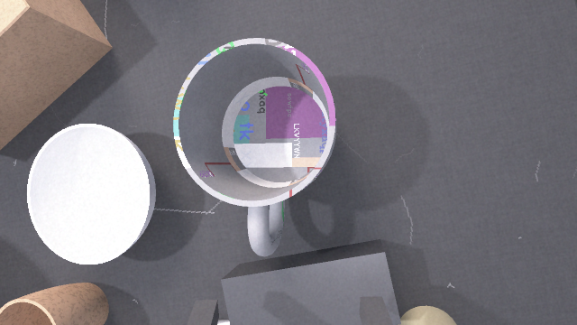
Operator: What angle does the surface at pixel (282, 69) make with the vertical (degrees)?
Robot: 6 degrees
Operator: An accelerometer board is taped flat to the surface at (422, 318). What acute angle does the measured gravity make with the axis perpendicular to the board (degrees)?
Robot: 90 degrees
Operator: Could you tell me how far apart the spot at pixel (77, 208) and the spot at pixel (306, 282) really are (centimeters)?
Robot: 16 cm
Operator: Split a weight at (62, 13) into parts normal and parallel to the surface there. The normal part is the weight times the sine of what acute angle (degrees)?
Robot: 0 degrees
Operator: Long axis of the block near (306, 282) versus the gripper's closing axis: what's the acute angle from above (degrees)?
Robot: 11 degrees
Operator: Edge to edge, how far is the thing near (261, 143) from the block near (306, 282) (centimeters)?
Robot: 1 cm
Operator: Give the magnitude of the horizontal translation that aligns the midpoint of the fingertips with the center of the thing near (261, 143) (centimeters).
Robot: 8 cm
